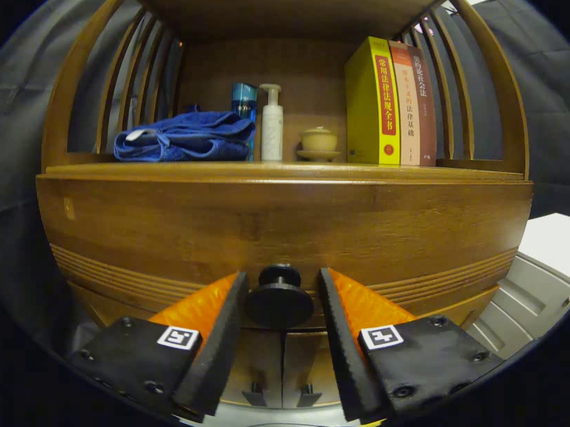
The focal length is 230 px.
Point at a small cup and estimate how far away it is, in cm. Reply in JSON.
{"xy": [319, 141], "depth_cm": 42.5}
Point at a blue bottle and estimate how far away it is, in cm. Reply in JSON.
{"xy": [242, 89], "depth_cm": 41.8}
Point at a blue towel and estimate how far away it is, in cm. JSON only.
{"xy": [202, 134], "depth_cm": 24.4}
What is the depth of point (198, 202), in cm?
14.3
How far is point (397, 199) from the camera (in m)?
0.147
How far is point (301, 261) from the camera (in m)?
0.148
